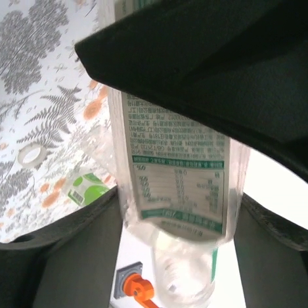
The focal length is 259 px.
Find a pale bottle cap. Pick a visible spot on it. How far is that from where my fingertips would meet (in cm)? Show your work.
Where the fingertips would meet: pixel (176, 189), depth ≈ 14.9 cm
Pale bottle cap: pixel (30, 154), depth ≈ 39.7 cm
Ahead = object depth - fingertip depth = 39.7 - 14.9 = 24.8 cm
Right of the fingertips ≈ -22.7 cm
Down from the fingertips ≈ -2.2 cm
Total distance = √(ahead² + right² + down²) = √(24.8² + (-22.7)² + (-2.2)²) = 33.7 cm
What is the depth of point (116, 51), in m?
0.079
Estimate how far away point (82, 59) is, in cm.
8.3
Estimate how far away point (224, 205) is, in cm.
11.4
